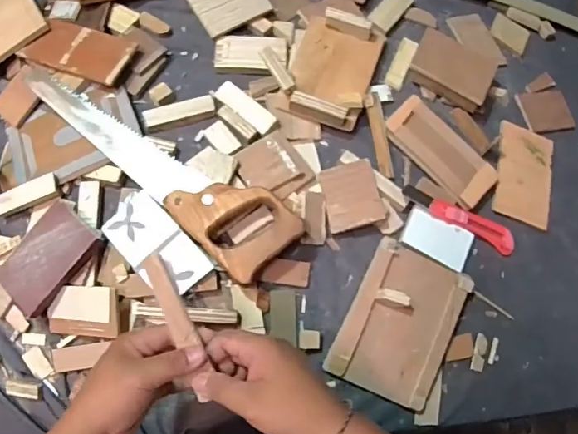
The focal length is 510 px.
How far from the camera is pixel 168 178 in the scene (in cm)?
59.2

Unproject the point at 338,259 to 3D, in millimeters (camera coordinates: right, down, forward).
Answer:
(61, 52, 629)

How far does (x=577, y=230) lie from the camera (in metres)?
0.68

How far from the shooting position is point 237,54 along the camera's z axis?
2.199 feet

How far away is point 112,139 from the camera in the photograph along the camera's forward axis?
24.13 inches

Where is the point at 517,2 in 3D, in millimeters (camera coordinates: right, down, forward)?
(394, -378, 759)

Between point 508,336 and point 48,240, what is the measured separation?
59.6cm

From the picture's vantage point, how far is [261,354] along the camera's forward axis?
383mm

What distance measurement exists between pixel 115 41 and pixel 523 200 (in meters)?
0.59

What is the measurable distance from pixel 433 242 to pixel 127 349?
40.3 centimetres

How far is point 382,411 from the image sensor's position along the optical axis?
594 millimetres

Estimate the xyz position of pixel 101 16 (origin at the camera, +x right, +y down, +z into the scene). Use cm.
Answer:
(-25.4, -30.0, 66.4)

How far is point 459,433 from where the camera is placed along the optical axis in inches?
50.80

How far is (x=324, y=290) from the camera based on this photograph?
616mm

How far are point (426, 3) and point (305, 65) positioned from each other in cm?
25.3

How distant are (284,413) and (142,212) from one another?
0.32 meters

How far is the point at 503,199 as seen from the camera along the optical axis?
0.66 metres
